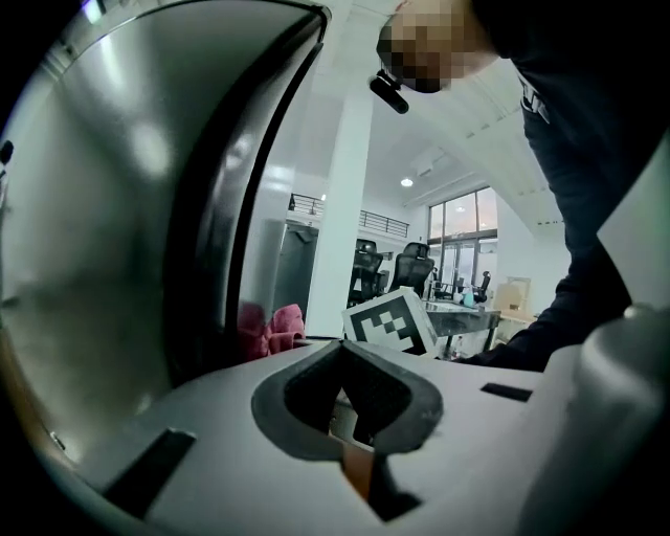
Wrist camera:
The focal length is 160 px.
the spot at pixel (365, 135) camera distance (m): 0.966
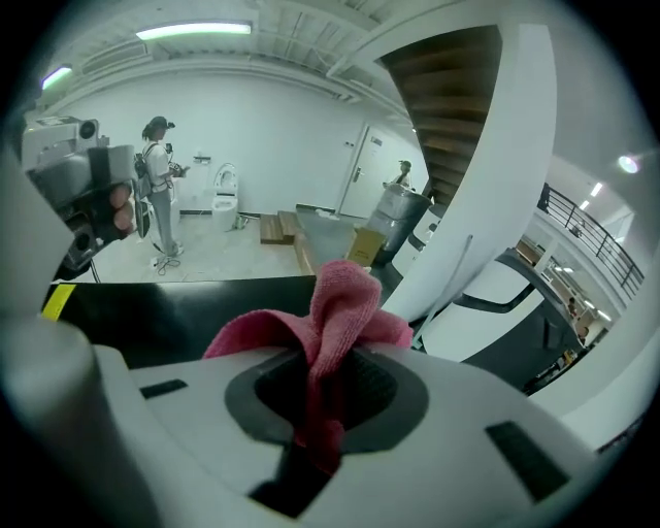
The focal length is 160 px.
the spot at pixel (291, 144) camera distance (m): 2.379
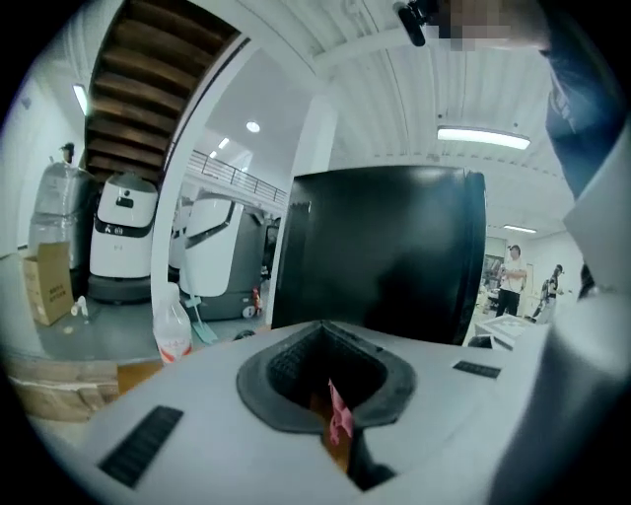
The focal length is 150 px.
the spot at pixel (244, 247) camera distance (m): 1.228
